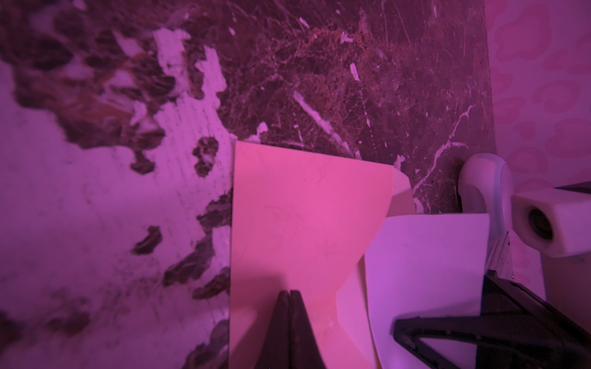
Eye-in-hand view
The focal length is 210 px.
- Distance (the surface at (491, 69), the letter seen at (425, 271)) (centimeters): 55
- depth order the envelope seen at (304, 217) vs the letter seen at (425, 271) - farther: letter
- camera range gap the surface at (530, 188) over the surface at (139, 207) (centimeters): 39
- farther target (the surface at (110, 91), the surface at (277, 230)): surface at (277, 230)
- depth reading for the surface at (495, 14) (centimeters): 43
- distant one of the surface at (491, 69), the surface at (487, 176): surface at (491, 69)
